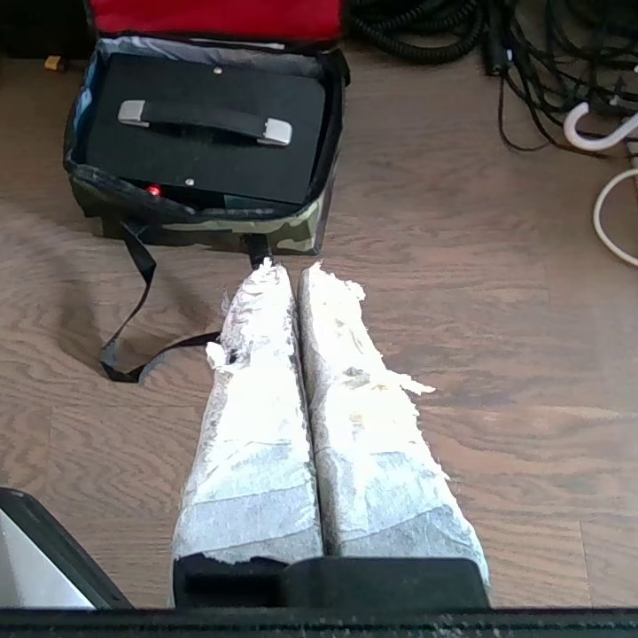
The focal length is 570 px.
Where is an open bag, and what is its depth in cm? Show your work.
Position in the image: (287, 229)
Edges: (64, 162), (335, 162)
Apparent span = 335 - 64 = 271 px
True span: about 29.4 cm
Distance = focal length * true span / apparent span = 570 * 29.4 / 271 = 61.8 cm
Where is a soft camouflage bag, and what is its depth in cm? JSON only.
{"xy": [207, 227], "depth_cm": 61.2}
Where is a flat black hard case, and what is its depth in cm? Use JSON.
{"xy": [206, 128], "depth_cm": 63.1}
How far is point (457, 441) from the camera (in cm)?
67.2
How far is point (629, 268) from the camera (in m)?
0.722
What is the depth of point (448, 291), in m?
0.723
